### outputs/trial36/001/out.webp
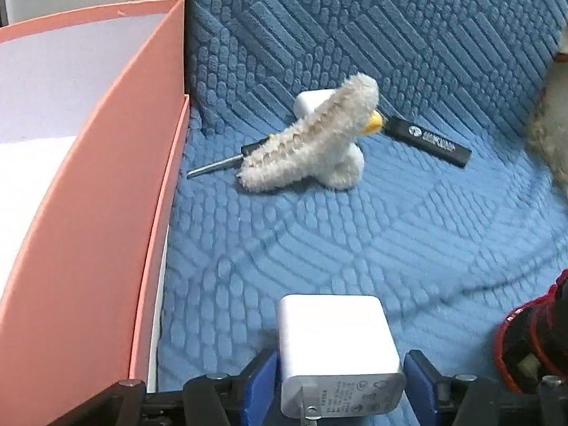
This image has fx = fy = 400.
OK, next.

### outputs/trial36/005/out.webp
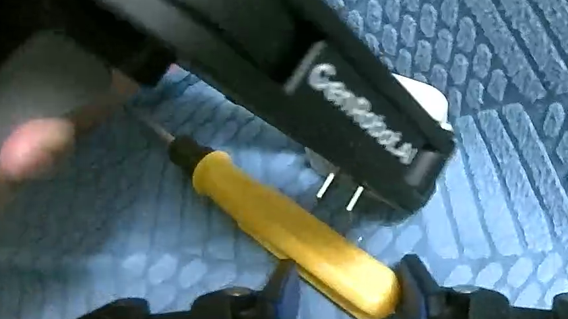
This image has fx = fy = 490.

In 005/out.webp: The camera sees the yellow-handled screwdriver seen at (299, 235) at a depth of seventeen centimetres.
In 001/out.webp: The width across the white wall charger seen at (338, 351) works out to four centimetres.
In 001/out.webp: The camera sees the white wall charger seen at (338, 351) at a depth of fourteen centimetres.
